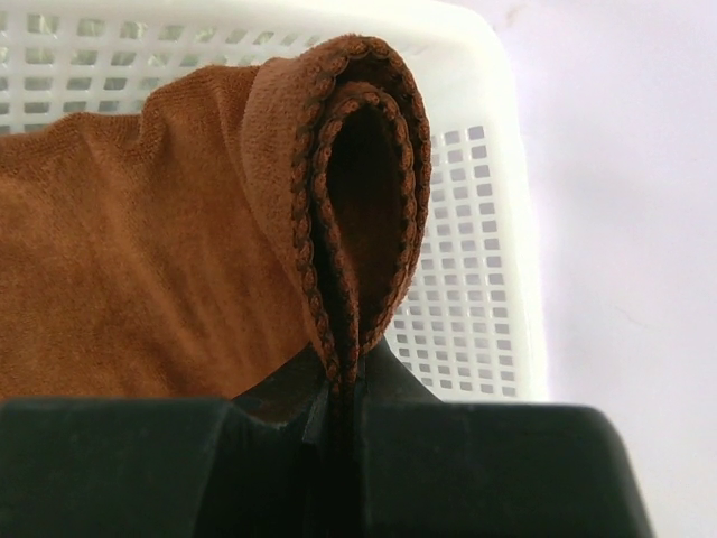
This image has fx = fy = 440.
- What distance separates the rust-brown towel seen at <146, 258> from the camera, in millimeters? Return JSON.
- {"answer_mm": 178}
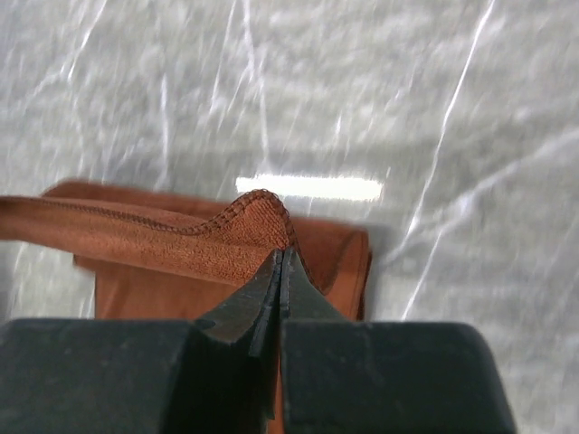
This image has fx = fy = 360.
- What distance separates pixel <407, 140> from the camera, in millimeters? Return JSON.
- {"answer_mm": 252}
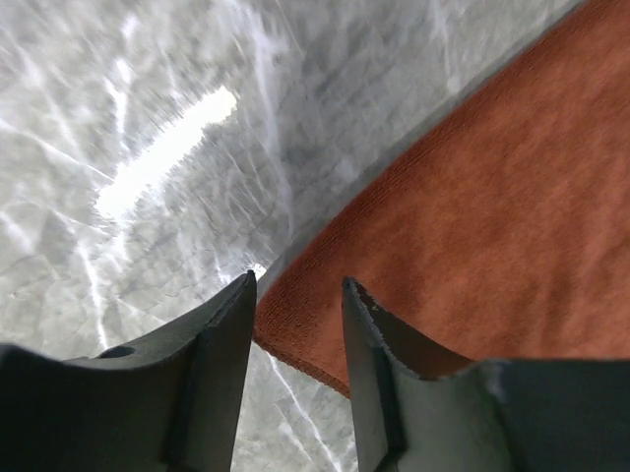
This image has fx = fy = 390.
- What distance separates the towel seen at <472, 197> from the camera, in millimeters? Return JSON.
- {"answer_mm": 165}
